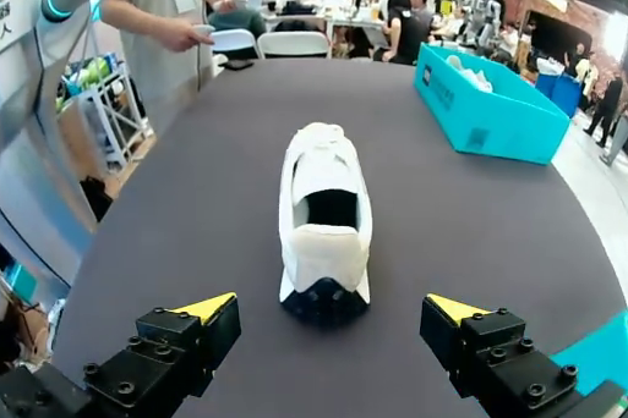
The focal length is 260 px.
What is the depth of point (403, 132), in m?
0.505
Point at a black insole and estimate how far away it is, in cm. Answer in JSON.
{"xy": [332, 207], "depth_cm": 28.6}
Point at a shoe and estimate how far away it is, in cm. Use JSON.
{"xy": [318, 148], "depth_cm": 29.4}
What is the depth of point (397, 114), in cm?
55.9
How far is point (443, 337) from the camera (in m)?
0.080
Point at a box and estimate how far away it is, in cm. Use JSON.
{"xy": [512, 121], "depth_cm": 40.2}
